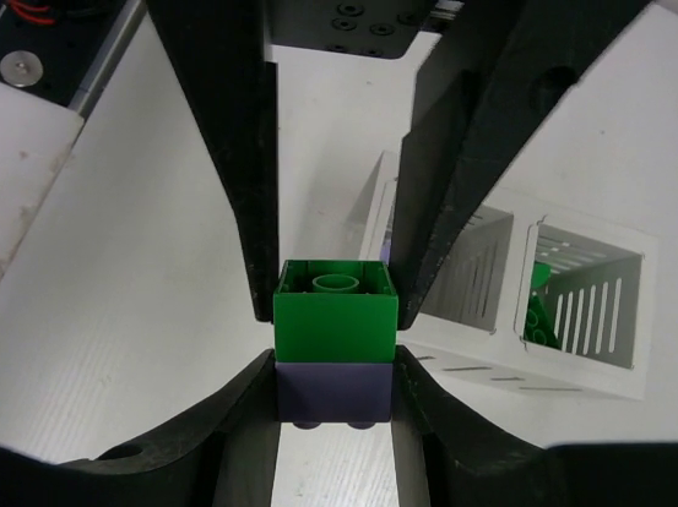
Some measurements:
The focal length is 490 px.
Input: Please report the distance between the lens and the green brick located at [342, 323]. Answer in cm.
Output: 12.7
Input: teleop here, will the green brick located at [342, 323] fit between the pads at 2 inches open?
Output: Yep
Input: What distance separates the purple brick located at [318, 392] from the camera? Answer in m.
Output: 0.133
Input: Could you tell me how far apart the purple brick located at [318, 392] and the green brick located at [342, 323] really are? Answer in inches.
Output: 0.8
